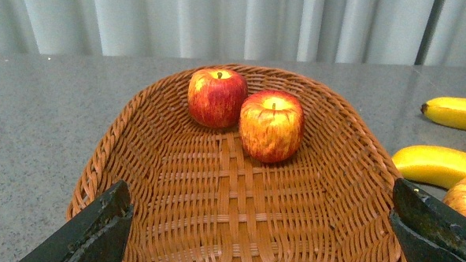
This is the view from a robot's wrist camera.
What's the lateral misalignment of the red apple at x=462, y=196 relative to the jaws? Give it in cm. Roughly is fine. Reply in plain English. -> The side-to-side move that centers the gripper on the red apple at x=462, y=196 is 17 centimetres right.
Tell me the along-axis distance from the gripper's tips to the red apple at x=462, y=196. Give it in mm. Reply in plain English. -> To be level with the red apple at x=462, y=196, the gripper must still advance 100 millimetres.
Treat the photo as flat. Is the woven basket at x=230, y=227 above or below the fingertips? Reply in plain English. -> The woven basket at x=230, y=227 appears below the fingertips in the photo.
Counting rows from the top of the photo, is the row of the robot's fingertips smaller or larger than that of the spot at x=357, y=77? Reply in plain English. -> The row number is larger for the robot's fingertips.
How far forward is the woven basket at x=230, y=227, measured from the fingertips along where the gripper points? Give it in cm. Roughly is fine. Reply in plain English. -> Looking down the gripper's axis, the fingertips are behind the woven basket at x=230, y=227 by 10 centimetres.
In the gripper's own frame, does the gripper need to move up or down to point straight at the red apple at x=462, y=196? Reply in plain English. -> In gripper coordinates, pointing straight at the red apple at x=462, y=196 requires the gripper to move down.
